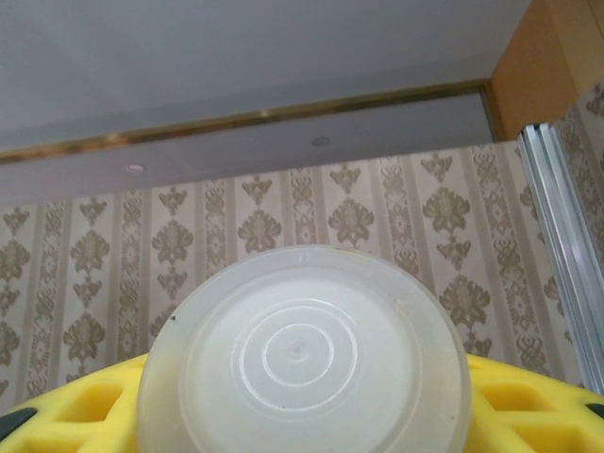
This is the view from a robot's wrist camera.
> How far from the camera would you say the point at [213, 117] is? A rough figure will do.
2.4 m
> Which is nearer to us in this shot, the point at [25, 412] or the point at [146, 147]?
the point at [25, 412]
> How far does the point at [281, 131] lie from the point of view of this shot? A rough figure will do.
2.4 m
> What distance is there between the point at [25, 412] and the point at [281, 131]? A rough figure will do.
2.5 m
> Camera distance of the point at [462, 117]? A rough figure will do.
2.3 m
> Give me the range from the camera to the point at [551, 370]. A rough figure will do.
0.5 m
